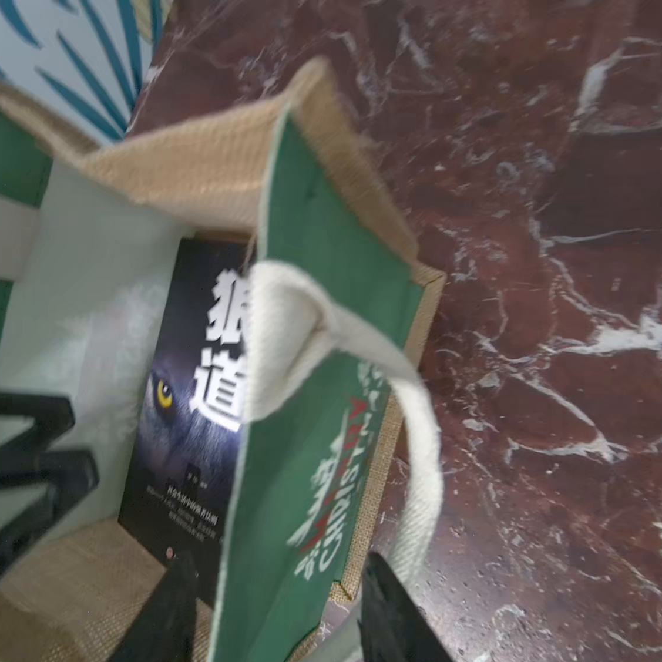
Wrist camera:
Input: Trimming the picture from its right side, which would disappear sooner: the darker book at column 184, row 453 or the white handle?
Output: the white handle
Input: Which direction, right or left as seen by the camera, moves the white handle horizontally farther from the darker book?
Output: right
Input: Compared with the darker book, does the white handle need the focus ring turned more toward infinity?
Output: no
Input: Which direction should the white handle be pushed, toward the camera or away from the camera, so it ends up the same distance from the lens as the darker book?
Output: away from the camera
